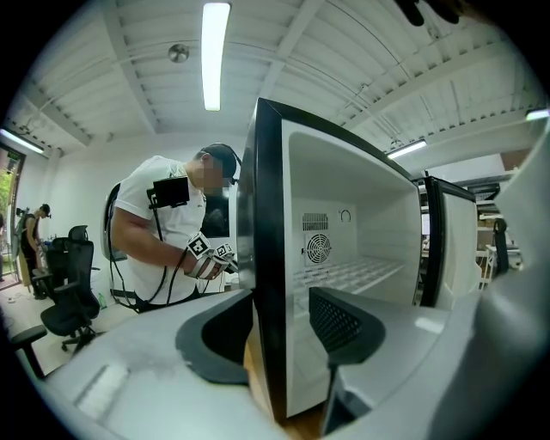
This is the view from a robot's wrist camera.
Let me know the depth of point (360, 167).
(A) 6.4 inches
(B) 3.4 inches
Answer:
A
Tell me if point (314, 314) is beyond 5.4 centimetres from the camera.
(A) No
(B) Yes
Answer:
B
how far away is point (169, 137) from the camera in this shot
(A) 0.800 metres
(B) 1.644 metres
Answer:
B
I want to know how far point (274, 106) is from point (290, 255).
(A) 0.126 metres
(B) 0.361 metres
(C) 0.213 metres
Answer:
A
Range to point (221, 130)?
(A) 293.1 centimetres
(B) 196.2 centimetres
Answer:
B
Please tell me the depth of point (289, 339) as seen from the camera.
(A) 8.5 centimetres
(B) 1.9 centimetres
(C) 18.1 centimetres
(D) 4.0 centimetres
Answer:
A
